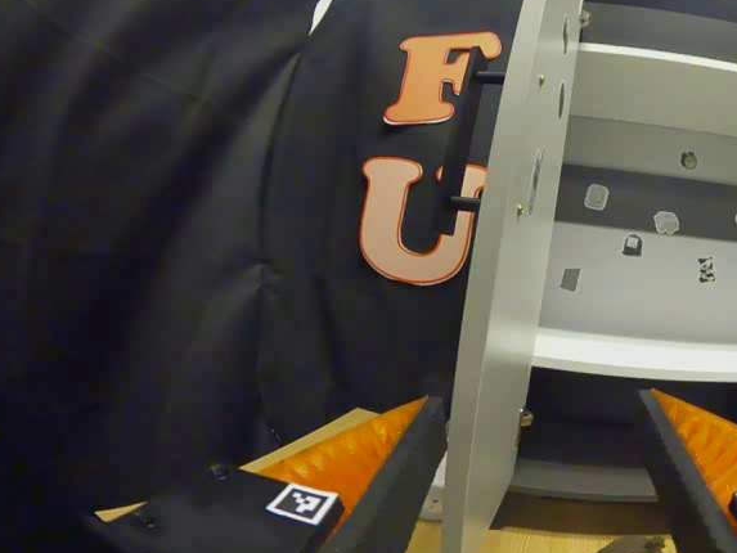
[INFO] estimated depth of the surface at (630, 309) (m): 0.655
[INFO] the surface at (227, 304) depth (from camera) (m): 1.042
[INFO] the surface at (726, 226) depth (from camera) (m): 0.547
